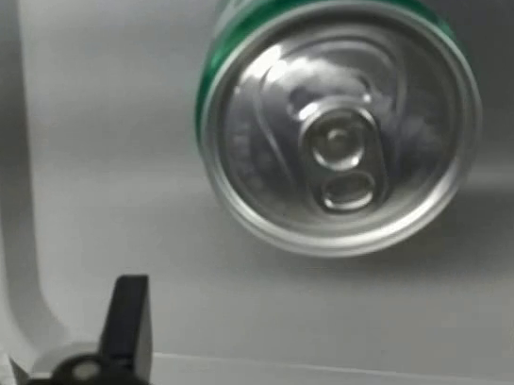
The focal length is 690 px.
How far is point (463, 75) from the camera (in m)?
0.132
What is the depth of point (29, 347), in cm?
28.6
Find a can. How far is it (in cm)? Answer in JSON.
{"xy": [336, 100], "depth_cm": 13.3}
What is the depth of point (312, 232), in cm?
14.9
